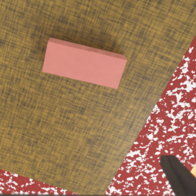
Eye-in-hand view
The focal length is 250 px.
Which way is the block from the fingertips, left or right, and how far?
Right 1.0 cm
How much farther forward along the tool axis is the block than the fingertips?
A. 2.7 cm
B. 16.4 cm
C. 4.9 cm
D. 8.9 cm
B. 16.4 cm
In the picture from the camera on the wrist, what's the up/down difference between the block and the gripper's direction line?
Up 0.5 cm
